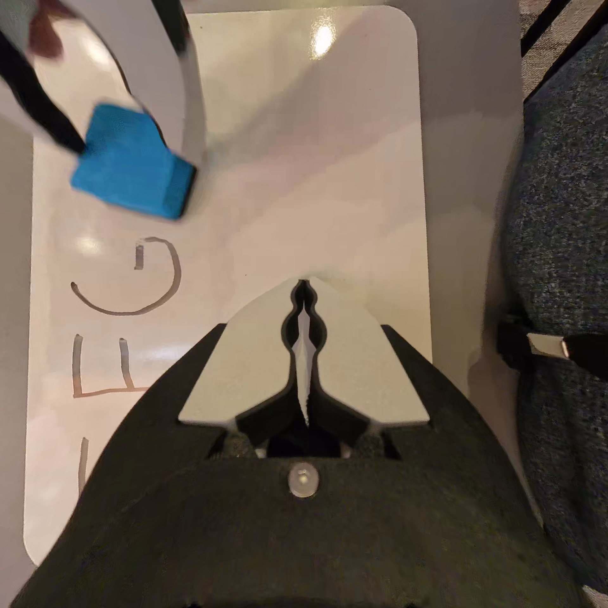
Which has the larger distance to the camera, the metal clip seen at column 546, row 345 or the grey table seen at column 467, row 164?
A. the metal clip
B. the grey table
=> B
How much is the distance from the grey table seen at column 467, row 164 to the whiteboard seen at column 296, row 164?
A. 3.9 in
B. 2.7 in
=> A
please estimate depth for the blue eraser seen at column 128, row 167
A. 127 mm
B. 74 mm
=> A
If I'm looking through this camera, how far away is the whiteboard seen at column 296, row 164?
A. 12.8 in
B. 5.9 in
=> B
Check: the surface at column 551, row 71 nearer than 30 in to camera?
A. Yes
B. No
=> A
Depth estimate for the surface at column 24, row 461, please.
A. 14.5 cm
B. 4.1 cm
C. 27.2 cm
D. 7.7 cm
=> A
